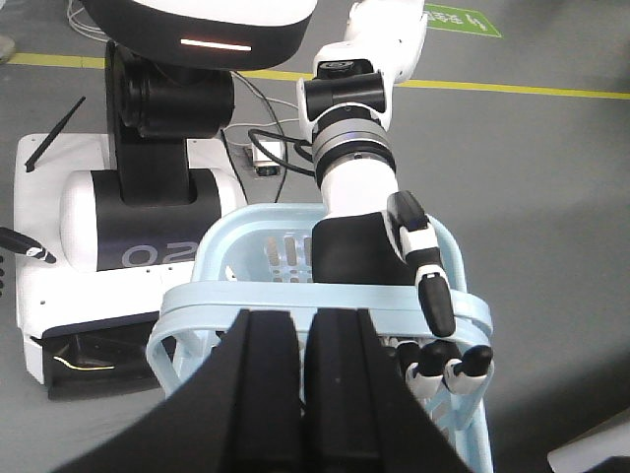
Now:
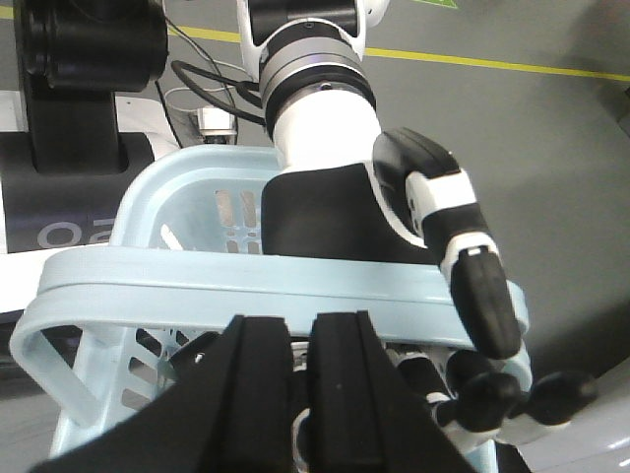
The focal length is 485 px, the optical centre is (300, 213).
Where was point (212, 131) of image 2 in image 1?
[264, 162]
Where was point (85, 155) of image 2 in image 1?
[161, 189]
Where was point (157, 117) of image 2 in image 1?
[219, 154]
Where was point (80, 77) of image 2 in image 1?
[165, 130]
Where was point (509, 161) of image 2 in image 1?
[555, 187]
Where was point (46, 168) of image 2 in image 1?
[131, 200]
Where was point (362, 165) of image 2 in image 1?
[380, 213]
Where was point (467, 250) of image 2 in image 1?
[426, 275]
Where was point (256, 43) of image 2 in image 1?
[310, 119]
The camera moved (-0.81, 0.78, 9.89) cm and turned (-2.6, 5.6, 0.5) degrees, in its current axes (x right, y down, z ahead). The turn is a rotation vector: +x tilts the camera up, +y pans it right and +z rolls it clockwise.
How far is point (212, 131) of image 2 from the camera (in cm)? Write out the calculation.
Match in image 1: (264, 162)
Lens distortion: small
Without the rotation = (264, 162) rotated by (2.6, -5.6, -0.5) degrees = (215, 139)
Disparity in y = 139 - 131 = 8 px, too small to triangulate
Depth: about 141.2 cm
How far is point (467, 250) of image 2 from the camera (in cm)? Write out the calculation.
Match in image 1: (426, 275)
Lens distortion: small
Without the rotation = (426, 275) rotated by (2.6, -5.6, -0.5) degrees = (376, 251)
Disparity in x = 376 - 467 = -91 px
Pixels from centre = 376 - 300 = 76 px
Depth = (focal length * move right - pixels from centre * move ahead) / disparity = (485 * (-0.81) - 76 * 9.89) / (-91) = (-392.85 - 751.64) / (-91) = -1144.49 / (-91) = 12.6 cm
